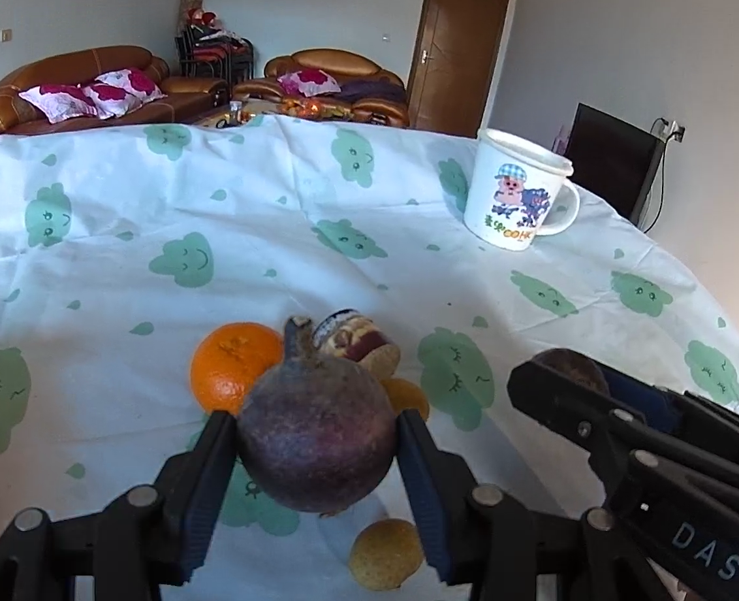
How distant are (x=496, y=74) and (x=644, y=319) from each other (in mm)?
4426

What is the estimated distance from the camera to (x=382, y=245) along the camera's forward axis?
1.029ft

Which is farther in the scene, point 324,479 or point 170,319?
point 170,319

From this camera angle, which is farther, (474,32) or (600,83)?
(474,32)

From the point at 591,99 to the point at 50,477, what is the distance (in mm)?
3317

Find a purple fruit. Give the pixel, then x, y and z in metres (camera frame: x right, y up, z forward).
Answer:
[317, 437], at (-0.012, -0.034, 0.094)

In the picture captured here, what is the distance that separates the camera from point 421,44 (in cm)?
360.2

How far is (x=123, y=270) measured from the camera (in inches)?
8.82

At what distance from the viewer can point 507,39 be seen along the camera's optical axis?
349.9 cm

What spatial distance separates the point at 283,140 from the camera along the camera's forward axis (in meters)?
0.340

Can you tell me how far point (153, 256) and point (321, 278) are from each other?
0.118 metres

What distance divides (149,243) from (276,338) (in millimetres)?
163

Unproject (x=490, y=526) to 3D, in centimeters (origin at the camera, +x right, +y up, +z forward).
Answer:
(2.6, -4.4, 6.8)

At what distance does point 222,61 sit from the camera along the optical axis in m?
3.193

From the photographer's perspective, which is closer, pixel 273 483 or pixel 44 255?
pixel 273 483

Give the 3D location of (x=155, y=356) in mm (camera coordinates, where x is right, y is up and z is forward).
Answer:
(-105, -27, 176)

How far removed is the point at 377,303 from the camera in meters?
0.244

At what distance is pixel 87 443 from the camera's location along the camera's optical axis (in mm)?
127
